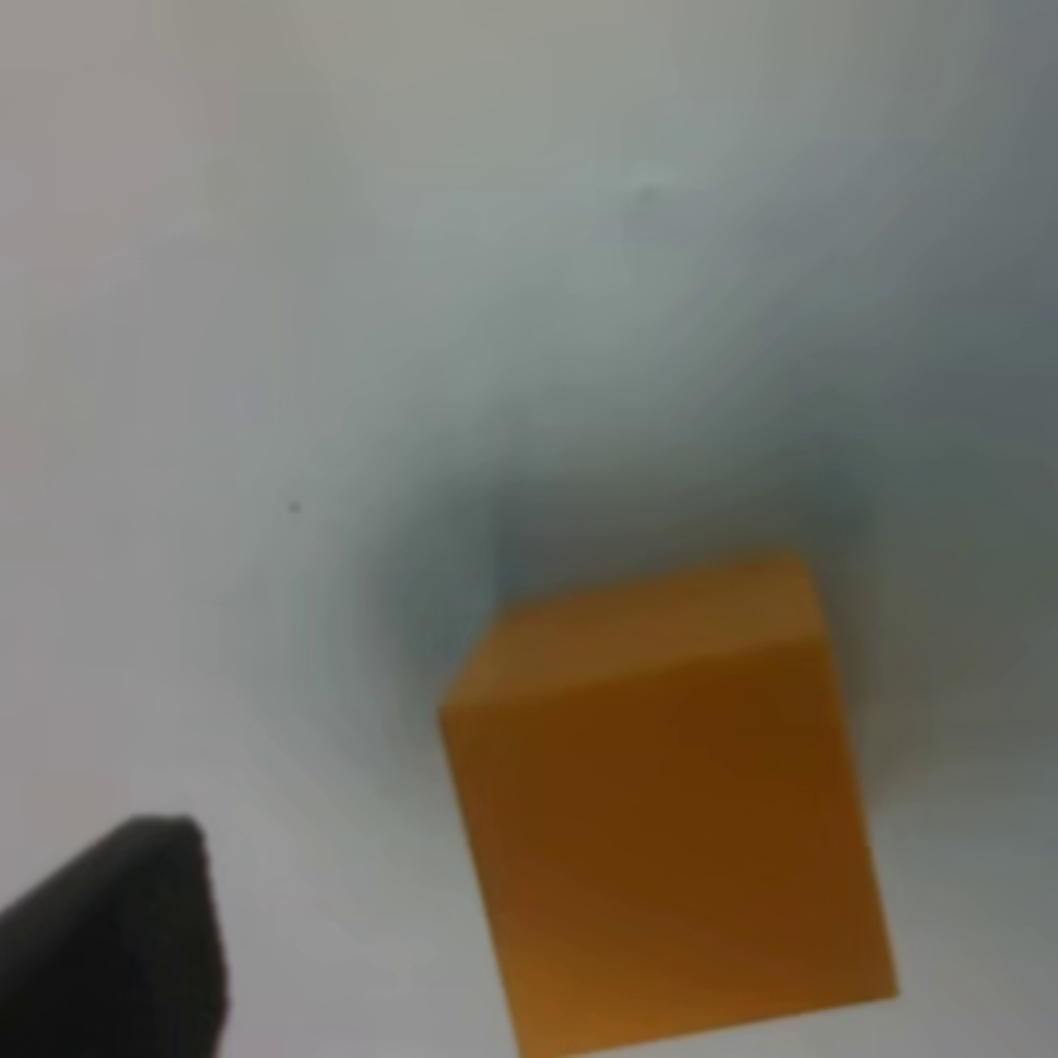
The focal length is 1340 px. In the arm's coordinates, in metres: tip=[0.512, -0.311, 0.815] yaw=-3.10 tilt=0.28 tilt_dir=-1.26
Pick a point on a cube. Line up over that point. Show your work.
Cube: pixel (671, 805)
Where the gripper would land: (693, 837)
Error right in the image ≈ -0.002 m
Error up in the image ≈ 0.003 m
Image right, in the arm's axes = (cos(yaw), sin(yaw)) = (cos(-3.10), sin(-3.10)) = (-0.999, -0.042)
Image up, in the arm's axes = (-sin(yaw), cos(yaw)) = (0.042, -0.999)
Move = error right × image right + error up × image up = -0.002 × (-0.999, -0.042) + 0.003 × (0.042, -0.999) = (0.002, -0.003) m
New position = tip + move = (0.512, -0.311) + (0.002, -0.003) = (0.514, -0.314) m
Length of the move = √(0.002² + (-0.003)²) = 0.004 m
Lined up to begin with (within 0.02 m)? 0.004 < 0.02, so yes
